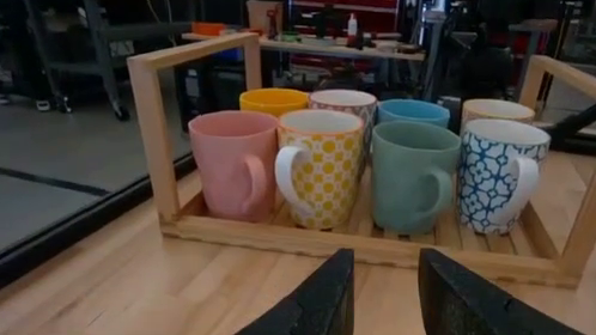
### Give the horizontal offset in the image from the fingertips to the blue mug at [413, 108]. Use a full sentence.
The left-right offset of the blue mug at [413, 108] with respect to the end effector is 2.4 in right.

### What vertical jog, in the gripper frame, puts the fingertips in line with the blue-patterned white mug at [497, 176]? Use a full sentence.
In gripper coordinates, the vertical correction needed to align with the blue-patterned white mug at [497, 176] is 1.9 in down.

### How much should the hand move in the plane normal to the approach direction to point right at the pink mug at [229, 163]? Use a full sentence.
To center the pink mug at [229, 163] on the tool axis, the gripper moves 5.1 in left and 1.3 in down.

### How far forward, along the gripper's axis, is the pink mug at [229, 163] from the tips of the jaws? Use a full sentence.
Projected onto the approach axis, the distance from the fingertips to the pink mug at [229, 163] comes to 9.9 in.

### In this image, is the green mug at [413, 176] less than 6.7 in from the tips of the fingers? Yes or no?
no

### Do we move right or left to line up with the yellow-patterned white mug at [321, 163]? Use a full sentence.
The yellow-patterned white mug at [321, 163] lies to the gripper's left.

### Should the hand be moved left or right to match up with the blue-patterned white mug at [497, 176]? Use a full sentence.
Relative to my fingers, the blue-patterned white mug at [497, 176] is on my right.

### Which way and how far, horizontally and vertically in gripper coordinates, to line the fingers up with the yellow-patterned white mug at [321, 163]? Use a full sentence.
To center the yellow-patterned white mug at [321, 163] on the tool axis, the gripper moves 1.7 in left and 1.3 in down.

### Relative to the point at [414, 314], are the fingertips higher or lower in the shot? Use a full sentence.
The fingertips are higher in the shot.

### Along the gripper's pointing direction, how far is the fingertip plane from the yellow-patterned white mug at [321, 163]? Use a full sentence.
The axial distance from the jaws to the yellow-patterned white mug at [321, 163] is 9.9 in.

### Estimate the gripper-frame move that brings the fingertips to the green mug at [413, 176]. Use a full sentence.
Using the gripper's own axes, the move from the fingertips to the green mug at [413, 176] is 1.6 in right, 1.7 in down and 9.7 in forward.

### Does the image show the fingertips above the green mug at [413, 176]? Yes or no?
No.

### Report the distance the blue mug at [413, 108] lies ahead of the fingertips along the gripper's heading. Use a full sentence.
The gripper's remaining advance to be level with the blue mug at [413, 108] is 16.3 in.

